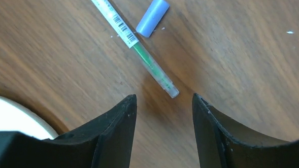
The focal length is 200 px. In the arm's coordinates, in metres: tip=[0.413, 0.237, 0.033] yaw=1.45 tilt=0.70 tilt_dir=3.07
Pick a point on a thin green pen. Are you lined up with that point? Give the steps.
Thin green pen: at (118, 25)
Where the gripper would land if lowered straight down: (164, 92)
Offset right in the picture ≈ -0.036 m
Offset up in the picture ≈ 0.053 m
Picture right, in the arm's axes = (cos(yaw), sin(yaw)) = (cos(1.45), sin(1.45)) = (0.121, 0.993)
Picture up, in the arm's axes = (-sin(yaw), cos(yaw)) = (-0.993, 0.121)
Move = offset right × picture right + offset up × picture up = -0.036 × (0.121, 0.993) + 0.053 × (-0.993, 0.121) = (-0.057, -0.029) m
Target = tip + move = (0.413, 0.237) + (-0.057, -0.029) = (0.356, 0.208) m
Length of the move = √((-0.057)² + (-0.029)²) = 0.064 m
Lined up (within 0.02 m)? 0.064 ≥ 0.02, so no
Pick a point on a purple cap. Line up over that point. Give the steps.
Purple cap: at (152, 15)
Where the gripper would land if lowered straight down: (164, 92)
Offset right in the picture ≈ -0.009 m
Offset up in the picture ≈ 0.060 m
Picture right, in the arm's axes = (cos(yaw), sin(yaw)) = (cos(1.45), sin(1.45)) = (0.121, 0.993)
Picture up, in the arm's axes = (-sin(yaw), cos(yaw)) = (-0.993, 0.121)
Move = offset right × picture right + offset up × picture up = -0.009 × (0.121, 0.993) + 0.060 × (-0.993, 0.121) = (-0.061, -0.002) m
Target = tip + move = (0.413, 0.237) + (-0.061, -0.002) = (0.352, 0.235) m
Length of the move = √((-0.061)² + (-0.002)²) = 0.061 m
Lined up already (within 0.02 m)? 0.061 ≥ 0.02, so no
